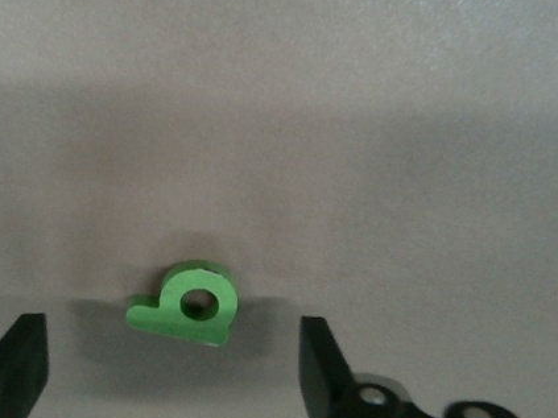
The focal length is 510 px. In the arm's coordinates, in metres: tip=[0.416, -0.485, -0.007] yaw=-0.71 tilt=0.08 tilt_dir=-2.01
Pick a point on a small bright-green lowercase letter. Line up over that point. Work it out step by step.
Small bright-green lowercase letter: pixel (189, 306)
Going straight down, the gripper lands at: (172, 348)
Offset right in the picture ~ 0.006 m
Offset up in the picture ~ 0.017 m
Picture right, in the arm's axes = (cos(yaw), sin(yaw)) = (cos(-0.71), sin(-0.71)) = (0.758, -0.652)
Picture up, in the arm's axes = (-sin(yaw), cos(yaw)) = (0.652, 0.758)
Move = offset right * picture right + offset up * picture up = 0.006 * (0.758, -0.652) + 0.017 * (0.652, 0.758) = (0.016, 0.009) m
Goal = tip + move = (0.416, -0.485) + (0.016, 0.009) = (0.432, -0.476) m
Length of the move = sqrt(0.016**2 + 0.009**2) = 0.018 m
Lined up before the move (within 0.02 m)? 0.018 < 0.02, so yes
